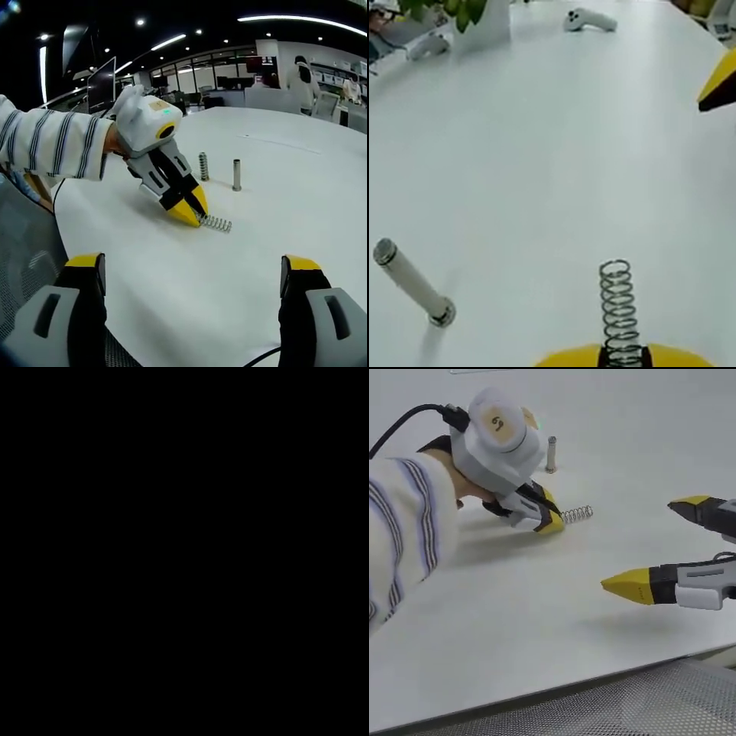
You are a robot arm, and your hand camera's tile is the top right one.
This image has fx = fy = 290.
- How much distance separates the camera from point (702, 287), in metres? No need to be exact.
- 0.13m
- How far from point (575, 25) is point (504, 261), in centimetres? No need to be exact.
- 62cm
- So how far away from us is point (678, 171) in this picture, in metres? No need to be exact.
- 0.20m
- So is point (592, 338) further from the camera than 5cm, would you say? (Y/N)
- Y
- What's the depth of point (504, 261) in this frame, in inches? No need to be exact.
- 6in
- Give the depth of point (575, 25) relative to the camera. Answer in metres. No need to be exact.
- 0.62m
